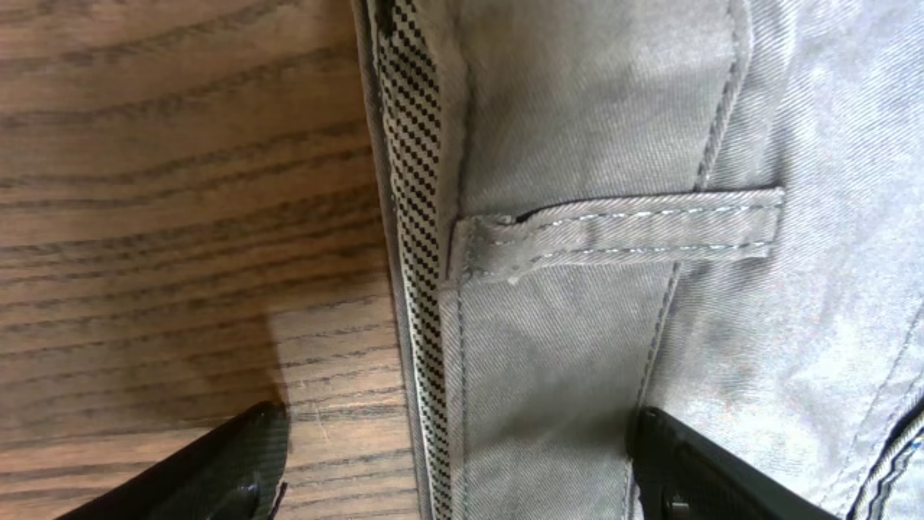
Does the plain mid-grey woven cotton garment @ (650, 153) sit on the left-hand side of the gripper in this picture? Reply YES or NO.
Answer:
NO
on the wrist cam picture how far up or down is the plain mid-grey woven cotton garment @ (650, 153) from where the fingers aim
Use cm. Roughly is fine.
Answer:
5 centimetres up
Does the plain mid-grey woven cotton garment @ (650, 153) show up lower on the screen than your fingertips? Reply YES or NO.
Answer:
NO
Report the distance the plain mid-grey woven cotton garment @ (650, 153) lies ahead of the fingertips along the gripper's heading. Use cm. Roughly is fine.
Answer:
about 1 centimetre
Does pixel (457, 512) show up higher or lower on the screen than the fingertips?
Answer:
lower
